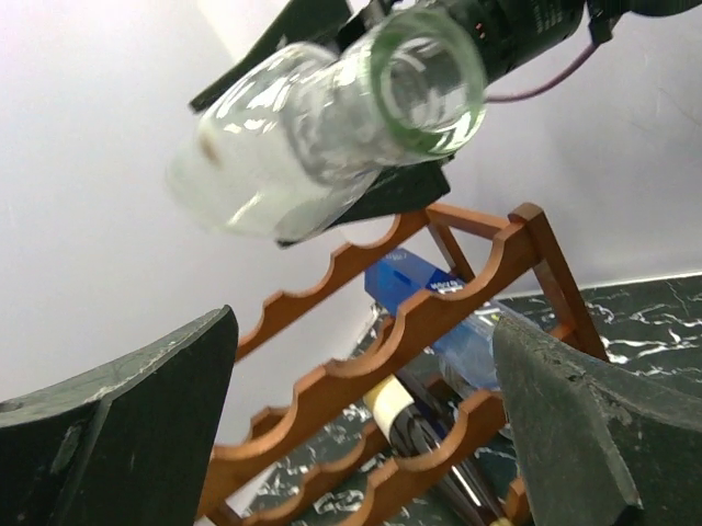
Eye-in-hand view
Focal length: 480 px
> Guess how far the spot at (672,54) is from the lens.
Around 49.3 centimetres.
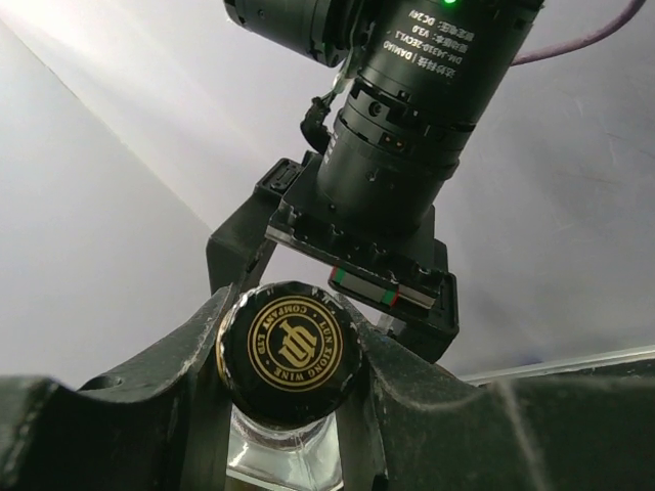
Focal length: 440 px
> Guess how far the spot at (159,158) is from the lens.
Around 71.2 centimetres.
